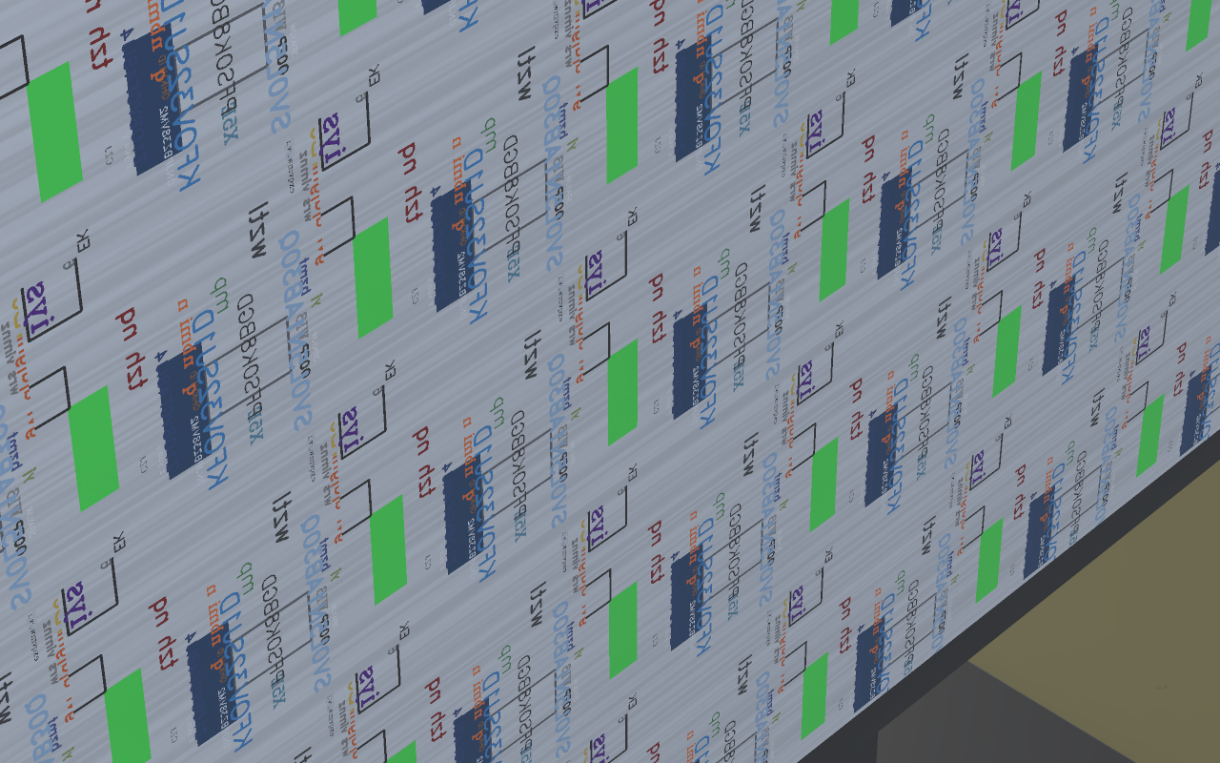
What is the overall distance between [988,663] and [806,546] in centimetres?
20.7

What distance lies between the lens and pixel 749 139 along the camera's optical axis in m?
0.617

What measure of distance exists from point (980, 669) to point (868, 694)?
138mm

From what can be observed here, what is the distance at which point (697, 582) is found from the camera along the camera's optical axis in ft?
2.198

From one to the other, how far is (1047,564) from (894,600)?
2.31 inches

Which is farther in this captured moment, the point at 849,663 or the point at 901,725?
the point at 901,725

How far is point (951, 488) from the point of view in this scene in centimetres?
72.9

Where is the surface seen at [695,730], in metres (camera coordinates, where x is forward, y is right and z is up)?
(0.694, 0.016, -0.067)

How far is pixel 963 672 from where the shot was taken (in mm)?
874

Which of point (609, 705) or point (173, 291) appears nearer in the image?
point (173, 291)

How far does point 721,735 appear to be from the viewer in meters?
0.703

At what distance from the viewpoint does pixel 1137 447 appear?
0.786m

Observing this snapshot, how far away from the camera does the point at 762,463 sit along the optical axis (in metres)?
0.669

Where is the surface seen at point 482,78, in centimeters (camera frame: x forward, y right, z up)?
(55.4, -2.0, 4.7)

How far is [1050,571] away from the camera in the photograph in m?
0.782

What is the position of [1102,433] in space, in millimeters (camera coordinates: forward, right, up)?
(770, 106, -11)

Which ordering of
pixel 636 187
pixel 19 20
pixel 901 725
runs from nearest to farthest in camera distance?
pixel 19 20 < pixel 636 187 < pixel 901 725

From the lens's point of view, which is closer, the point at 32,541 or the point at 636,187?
the point at 32,541

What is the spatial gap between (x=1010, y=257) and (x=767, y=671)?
94 millimetres

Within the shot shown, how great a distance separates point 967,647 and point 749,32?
0.209 metres

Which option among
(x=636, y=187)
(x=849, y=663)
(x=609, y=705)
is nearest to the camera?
(x=636, y=187)

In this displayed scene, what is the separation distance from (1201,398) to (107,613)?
0.331m

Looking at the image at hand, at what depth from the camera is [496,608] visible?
2.042 feet
